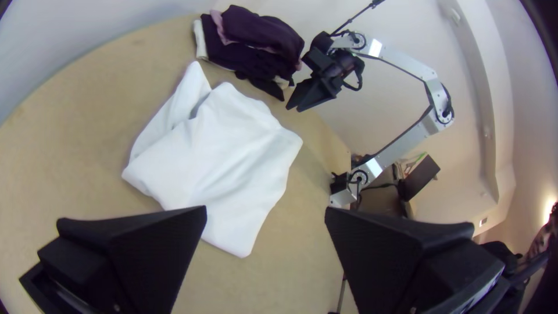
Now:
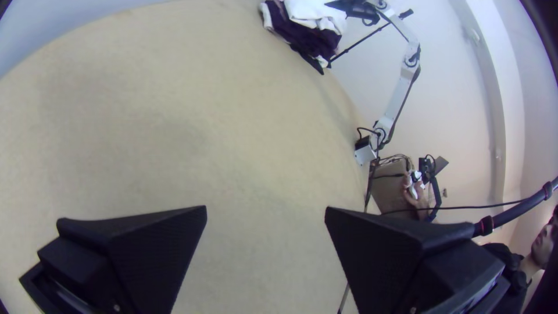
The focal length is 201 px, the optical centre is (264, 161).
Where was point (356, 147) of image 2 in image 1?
[331, 191]
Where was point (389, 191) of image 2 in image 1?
[377, 203]
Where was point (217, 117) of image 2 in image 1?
hidden
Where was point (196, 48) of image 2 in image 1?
[94, 144]
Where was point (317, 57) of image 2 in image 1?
[274, 79]
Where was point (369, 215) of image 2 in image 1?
on the gripper
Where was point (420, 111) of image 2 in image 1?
[401, 101]
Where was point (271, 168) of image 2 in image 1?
[215, 287]
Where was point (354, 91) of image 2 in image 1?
hidden
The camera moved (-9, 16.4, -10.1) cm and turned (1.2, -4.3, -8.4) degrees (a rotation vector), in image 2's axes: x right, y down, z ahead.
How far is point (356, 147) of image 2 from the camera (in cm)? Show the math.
Same point in image 1: (331, 191)
Lens distortion: too large to triangulate
Depth by eye ≈ 60.7 cm
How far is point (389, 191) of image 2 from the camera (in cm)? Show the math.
Same point in image 1: (377, 203)
Lens distortion: too large to triangulate
Depth by eye ≈ 96.8 cm
